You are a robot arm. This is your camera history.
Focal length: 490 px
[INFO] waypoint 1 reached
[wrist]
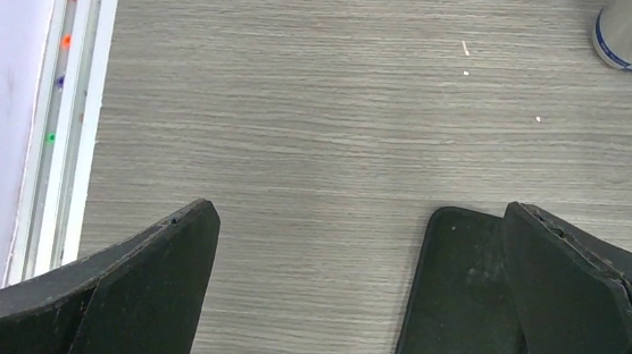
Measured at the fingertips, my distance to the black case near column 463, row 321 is 17.6 cm.
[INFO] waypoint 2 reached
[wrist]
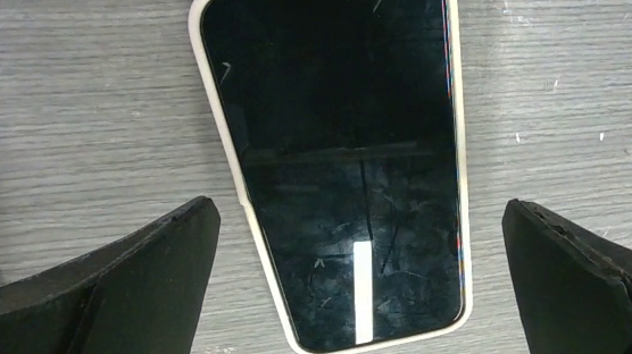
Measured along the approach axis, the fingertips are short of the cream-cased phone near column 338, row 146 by 2.1 cm.
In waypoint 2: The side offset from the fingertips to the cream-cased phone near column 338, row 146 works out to 0.9 cm left.
